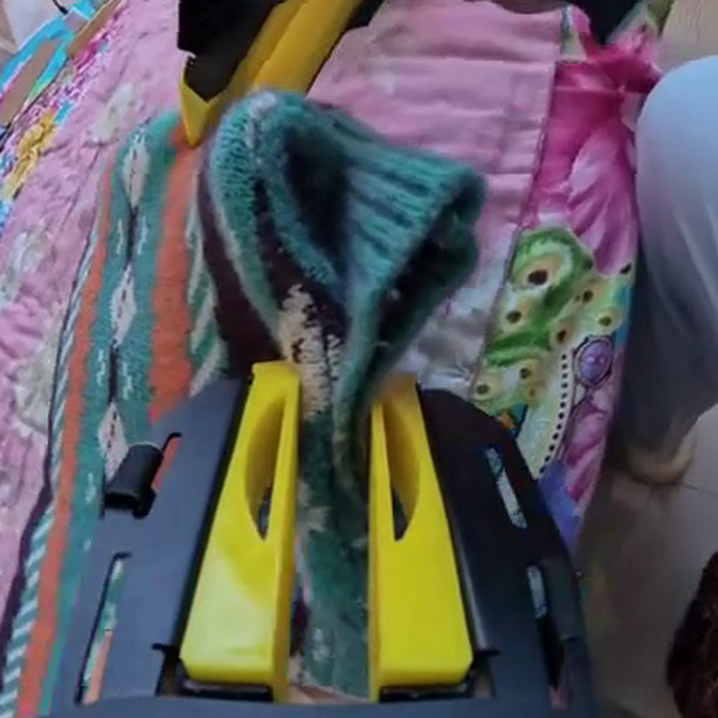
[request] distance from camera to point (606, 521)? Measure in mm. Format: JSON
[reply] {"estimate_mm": 804}
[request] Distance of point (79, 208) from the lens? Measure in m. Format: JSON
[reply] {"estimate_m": 0.651}
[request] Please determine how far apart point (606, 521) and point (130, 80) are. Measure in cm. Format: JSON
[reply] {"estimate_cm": 112.8}
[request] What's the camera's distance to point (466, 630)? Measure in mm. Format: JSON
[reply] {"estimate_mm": 66}
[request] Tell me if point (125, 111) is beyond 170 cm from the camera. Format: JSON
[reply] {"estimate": false}
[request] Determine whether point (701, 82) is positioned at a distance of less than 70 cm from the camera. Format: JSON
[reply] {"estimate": true}
